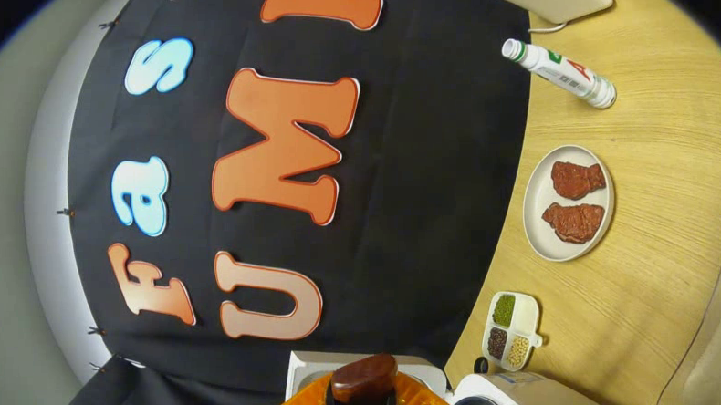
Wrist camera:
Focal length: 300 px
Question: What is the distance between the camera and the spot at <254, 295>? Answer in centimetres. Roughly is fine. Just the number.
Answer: 74

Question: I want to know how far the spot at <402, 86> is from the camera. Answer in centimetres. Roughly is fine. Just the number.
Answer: 60

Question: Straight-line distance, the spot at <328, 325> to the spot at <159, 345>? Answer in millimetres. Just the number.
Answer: 653

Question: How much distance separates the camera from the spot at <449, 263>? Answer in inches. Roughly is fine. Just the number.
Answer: 28

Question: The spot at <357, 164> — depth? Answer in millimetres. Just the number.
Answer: 647

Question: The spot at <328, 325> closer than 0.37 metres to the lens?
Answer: No

